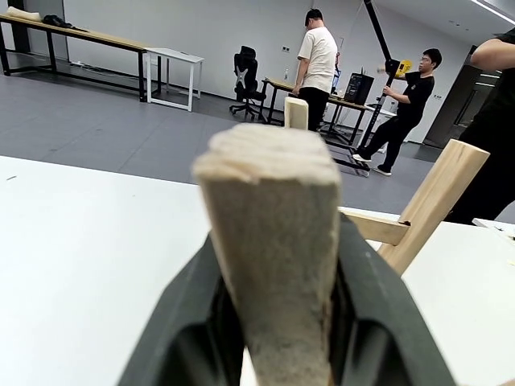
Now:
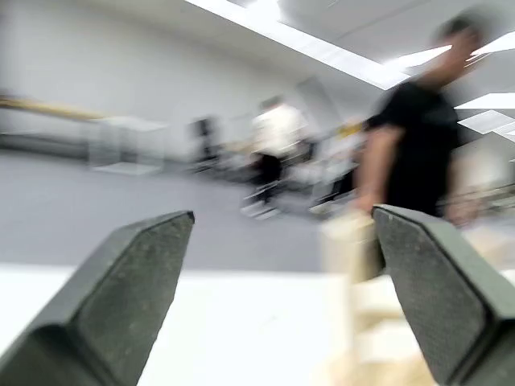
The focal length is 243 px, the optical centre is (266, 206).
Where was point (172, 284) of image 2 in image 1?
on the gripper
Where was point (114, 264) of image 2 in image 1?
on the gripper
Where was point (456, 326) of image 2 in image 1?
on the gripper
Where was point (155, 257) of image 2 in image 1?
on the gripper
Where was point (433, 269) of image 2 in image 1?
on the gripper
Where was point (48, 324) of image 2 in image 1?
on the gripper
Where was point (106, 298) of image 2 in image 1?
on the gripper
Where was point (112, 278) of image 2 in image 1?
on the gripper
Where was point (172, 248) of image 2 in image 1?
on the gripper
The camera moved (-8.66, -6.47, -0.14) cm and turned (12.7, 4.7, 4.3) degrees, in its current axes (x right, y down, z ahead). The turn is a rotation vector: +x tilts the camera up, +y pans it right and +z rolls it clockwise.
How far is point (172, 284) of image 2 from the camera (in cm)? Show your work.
Match in image 1: it moves with the camera, so can't triangulate
Depth by eye ≈ 8.5 cm
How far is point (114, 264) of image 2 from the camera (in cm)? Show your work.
Match in image 1: it moves with the camera, so can't triangulate
Depth by eye ≈ 5.7 cm
